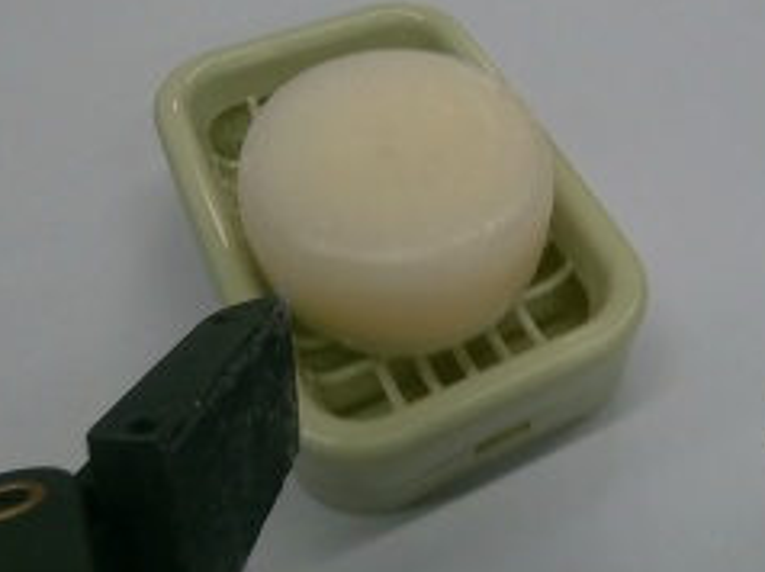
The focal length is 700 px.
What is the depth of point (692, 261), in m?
0.19
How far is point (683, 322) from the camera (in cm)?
18.2
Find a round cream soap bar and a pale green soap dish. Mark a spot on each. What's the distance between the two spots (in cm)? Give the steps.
Round cream soap bar: at (396, 197), depth ≈ 13.8 cm
Pale green soap dish: at (586, 371), depth ≈ 14.5 cm
Difference across the image ≈ 5.2 cm
Depth difference = 14.5 - 13.8 = 0.7 cm
Straight-line distance = sqrt(difference across the image^2 + depth difference^2) = sqrt(5.2^2 + 0.7^2) = 5.2 cm
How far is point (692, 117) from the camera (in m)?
0.22
